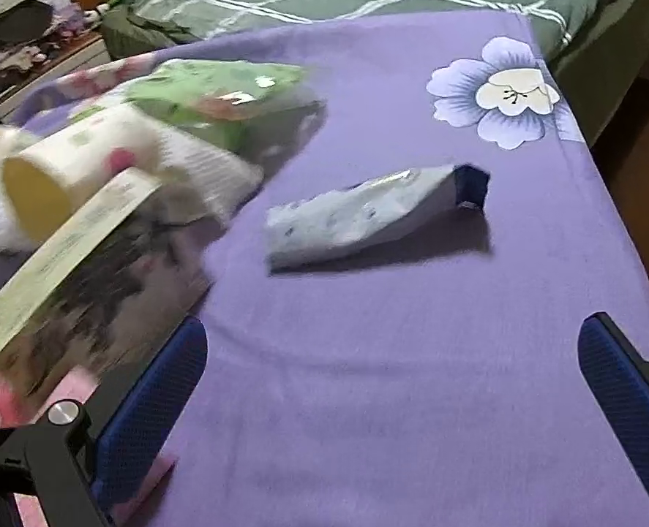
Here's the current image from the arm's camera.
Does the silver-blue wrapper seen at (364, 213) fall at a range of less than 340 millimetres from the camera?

Yes

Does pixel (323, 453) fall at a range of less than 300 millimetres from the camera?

Yes

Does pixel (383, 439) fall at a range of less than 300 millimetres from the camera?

Yes

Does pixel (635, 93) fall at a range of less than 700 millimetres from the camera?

No

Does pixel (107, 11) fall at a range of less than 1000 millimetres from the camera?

No

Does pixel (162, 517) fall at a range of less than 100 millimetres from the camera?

No

